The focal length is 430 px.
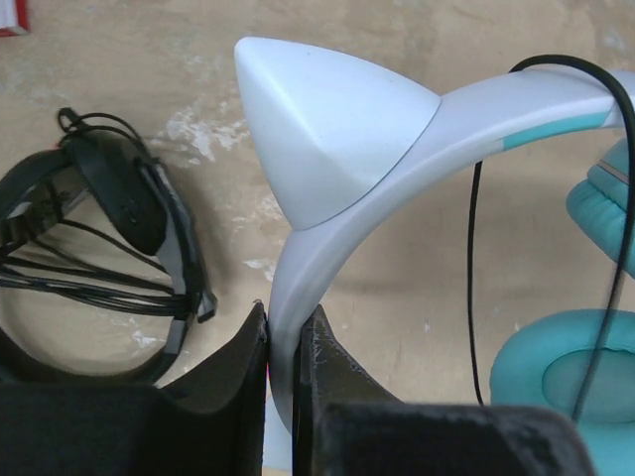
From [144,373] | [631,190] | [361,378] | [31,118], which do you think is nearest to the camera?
[361,378]

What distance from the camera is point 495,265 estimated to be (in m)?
0.332

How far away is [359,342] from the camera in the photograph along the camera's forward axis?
0.331m

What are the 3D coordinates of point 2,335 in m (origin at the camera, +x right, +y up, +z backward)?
(-0.229, -0.071, -0.306)

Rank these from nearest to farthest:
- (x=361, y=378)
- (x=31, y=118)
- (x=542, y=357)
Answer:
(x=361, y=378)
(x=542, y=357)
(x=31, y=118)

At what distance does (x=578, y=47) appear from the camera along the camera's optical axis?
329 mm

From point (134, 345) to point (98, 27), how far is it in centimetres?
24.3

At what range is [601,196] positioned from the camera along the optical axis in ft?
0.400

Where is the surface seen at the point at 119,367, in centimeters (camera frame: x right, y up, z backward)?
(-15.3, -10.0, -32.6)

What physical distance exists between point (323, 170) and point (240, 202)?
0.778ft

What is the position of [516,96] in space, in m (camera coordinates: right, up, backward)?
(0.044, 0.032, -0.095)

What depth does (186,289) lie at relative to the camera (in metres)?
0.282

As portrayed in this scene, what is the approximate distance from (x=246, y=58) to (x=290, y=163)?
1.02 inches

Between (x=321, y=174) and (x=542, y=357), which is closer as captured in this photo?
(x=321, y=174)

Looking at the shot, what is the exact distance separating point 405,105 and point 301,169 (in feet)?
0.091

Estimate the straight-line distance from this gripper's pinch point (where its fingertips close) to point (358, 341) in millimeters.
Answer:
195

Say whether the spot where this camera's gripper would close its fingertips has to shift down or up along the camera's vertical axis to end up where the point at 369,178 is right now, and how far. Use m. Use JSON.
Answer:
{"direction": "up", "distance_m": 0.040}

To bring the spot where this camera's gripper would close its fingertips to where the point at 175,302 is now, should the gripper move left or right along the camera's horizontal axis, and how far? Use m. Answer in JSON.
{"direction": "left", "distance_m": 0.086}

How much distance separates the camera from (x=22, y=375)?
295 mm

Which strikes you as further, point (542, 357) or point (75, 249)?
point (75, 249)

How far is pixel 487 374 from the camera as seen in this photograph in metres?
0.334

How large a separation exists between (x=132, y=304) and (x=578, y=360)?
252 mm

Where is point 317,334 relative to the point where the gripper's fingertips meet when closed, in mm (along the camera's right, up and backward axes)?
(8, 2, 40)

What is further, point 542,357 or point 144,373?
point 144,373

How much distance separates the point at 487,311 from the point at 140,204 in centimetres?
26.4

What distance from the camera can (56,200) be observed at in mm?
285

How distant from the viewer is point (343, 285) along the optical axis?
0.329 m
